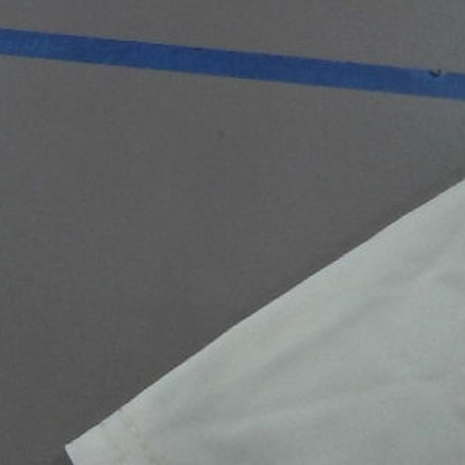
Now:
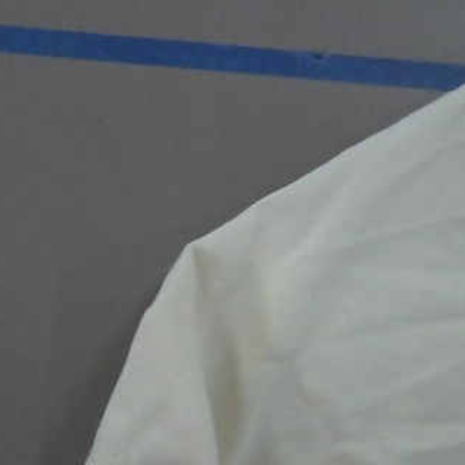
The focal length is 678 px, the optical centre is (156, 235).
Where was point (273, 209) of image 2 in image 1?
[410, 225]
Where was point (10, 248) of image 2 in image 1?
[143, 263]
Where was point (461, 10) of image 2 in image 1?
out of view
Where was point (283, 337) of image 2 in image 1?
[434, 356]
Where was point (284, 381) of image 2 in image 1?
[440, 401]
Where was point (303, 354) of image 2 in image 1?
[457, 374]
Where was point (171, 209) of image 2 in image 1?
[305, 224]
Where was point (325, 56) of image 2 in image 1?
[446, 74]
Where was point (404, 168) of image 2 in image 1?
out of view
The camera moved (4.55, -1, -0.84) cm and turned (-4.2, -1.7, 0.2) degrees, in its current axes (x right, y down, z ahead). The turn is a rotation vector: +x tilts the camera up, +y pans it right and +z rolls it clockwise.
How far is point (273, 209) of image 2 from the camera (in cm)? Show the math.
Match in image 1: (410, 225)
Lens distortion: small
Without the rotation = (410, 225) rotated by (4.2, 1.7, -0.2) degrees = (434, 174)
Parallax in x = 434 - 273 = 161 px
Pixels from centre = 434 - 156 = 278 px
Depth = (focal length × move right - pixels from centre × move ahead) / parallax = (678 × 4.55 - 278 × (-0.84)) / 161 = (3084.9 - (-233.52)) / 161 = 3318.42 / 161 = 20.6 cm
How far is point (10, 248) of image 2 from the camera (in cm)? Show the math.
Match in image 1: (143, 263)
Lens distortion: small
Without the rotation = (143, 263) rotated by (4.2, 1.7, -0.2) degrees = (163, 213)
Parallax in x = 163 - 10 = 153 px
Pixels from centre = 163 - 156 = 7 px
Depth = (focal length × move right - pixels from centre × move ahead) / parallax = (678 × 4.55 - 7 × (-0.84)) / 153 = (3084.9 - (-5.88)) / 153 = 3090.78 / 153 = 20.2 cm
